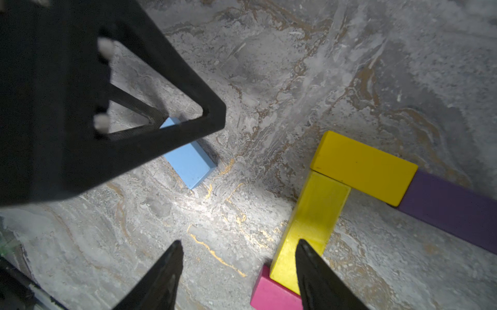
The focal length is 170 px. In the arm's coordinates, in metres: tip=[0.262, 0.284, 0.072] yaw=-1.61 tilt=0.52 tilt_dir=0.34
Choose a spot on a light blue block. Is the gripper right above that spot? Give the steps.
Light blue block: at (190, 162)
Where the gripper would land: (256, 212)
Error right in the picture: about -0.057 m
Error up in the picture: about 0.042 m
Picture right, in the arm's axes = (cos(yaw), sin(yaw)) = (cos(-1.61), sin(-1.61)) = (-0.039, -0.999)
Picture up, in the arm's axes = (-sin(yaw), cos(yaw)) = (0.999, -0.039)
Move = error right * picture right + error up * picture up = -0.057 * (-0.039, -0.999) + 0.042 * (0.999, -0.039) = (0.044, 0.055) m
Goal = tip + move = (0.262, 0.284) + (0.044, 0.055) = (0.306, 0.339) m
Length of the move = sqrt(0.044^2 + 0.055^2) = 0.070 m
Lined up (within 0.02 m)? 0.070 >= 0.02, so no
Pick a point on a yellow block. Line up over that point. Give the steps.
Yellow block: at (325, 194)
Where the gripper would land: (256, 212)
Error right in the picture: about 0.054 m
Error up in the picture: about 0.020 m
Picture right, in the arm's axes = (cos(yaw), sin(yaw)) = (cos(-1.61), sin(-1.61)) = (-0.039, -0.999)
Picture up, in the arm's axes = (-sin(yaw), cos(yaw)) = (0.999, -0.039)
Move = error right * picture right + error up * picture up = 0.054 * (-0.039, -0.999) + 0.020 * (0.999, -0.039) = (0.018, -0.055) m
Goal = tip + move = (0.262, 0.284) + (0.018, -0.055) = (0.280, 0.229) m
Length of the move = sqrt(0.018^2 + (-0.055)^2) = 0.058 m
Lined up before moving (within 0.02 m)? 0.058 >= 0.02, so no
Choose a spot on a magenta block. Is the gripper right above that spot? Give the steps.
Magenta block: at (271, 296)
Where the gripper would land: (256, 212)
Error right in the picture: about 0.014 m
Error up in the picture: about -0.060 m
Picture right, in the arm's axes = (cos(yaw), sin(yaw)) = (cos(-1.61), sin(-1.61)) = (-0.039, -0.999)
Picture up, in the arm's axes = (-sin(yaw), cos(yaw)) = (0.999, -0.039)
Move = error right * picture right + error up * picture up = 0.014 * (-0.039, -0.999) + (-0.060) * (0.999, -0.039) = (-0.060, -0.012) m
Goal = tip + move = (0.262, 0.284) + (-0.060, -0.012) = (0.202, 0.272) m
Length of the move = sqrt((-0.060)^2 + (-0.012)^2) = 0.061 m
Lined up (within 0.02 m)? 0.061 >= 0.02, so no
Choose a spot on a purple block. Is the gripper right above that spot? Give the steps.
Purple block: at (437, 201)
Where the gripper would land: (256, 212)
Error right in the picture: about 0.123 m
Error up in the picture: about 0.020 m
Picture right, in the arm's axes = (cos(yaw), sin(yaw)) = (cos(-1.61), sin(-1.61)) = (-0.039, -0.999)
Picture up, in the arm's axes = (-sin(yaw), cos(yaw)) = (0.999, -0.039)
Move = error right * picture right + error up * picture up = 0.123 * (-0.039, -0.999) + 0.020 * (0.999, -0.039) = (0.015, -0.124) m
Goal = tip + move = (0.262, 0.284) + (0.015, -0.124) = (0.277, 0.160) m
Length of the move = sqrt(0.015^2 + (-0.124)^2) = 0.125 m
Lined up (within 0.02 m)? 0.125 >= 0.02, so no
